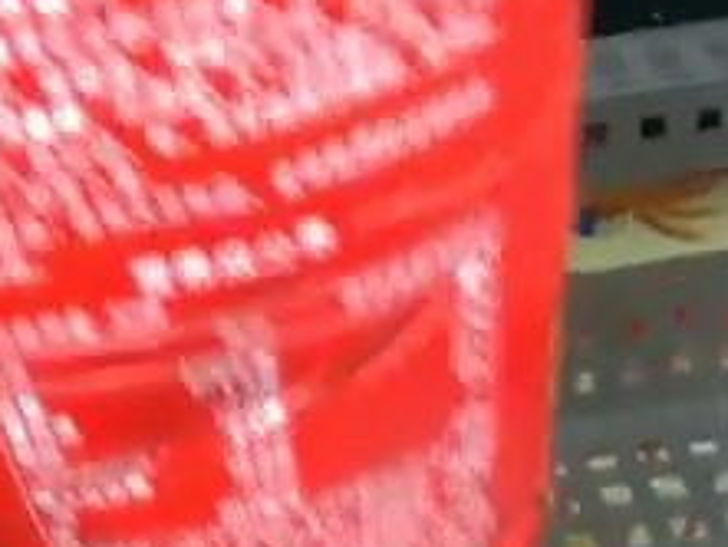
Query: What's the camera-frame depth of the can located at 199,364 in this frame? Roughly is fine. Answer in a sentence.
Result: The can located at 199,364 is at a depth of 70 mm.
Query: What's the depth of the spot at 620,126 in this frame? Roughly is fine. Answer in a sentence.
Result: The spot at 620,126 is at a depth of 213 mm.
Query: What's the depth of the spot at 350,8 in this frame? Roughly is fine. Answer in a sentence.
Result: The spot at 350,8 is at a depth of 59 mm.
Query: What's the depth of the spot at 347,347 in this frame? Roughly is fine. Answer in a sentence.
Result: The spot at 347,347 is at a depth of 74 mm.
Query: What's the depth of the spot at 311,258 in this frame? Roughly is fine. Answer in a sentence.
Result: The spot at 311,258 is at a depth of 68 mm.
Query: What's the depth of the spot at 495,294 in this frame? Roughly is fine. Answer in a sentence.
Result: The spot at 495,294 is at a depth of 80 mm.
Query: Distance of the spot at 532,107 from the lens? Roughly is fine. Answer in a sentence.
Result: Relative to the camera, the spot at 532,107 sits at a depth of 73 mm.
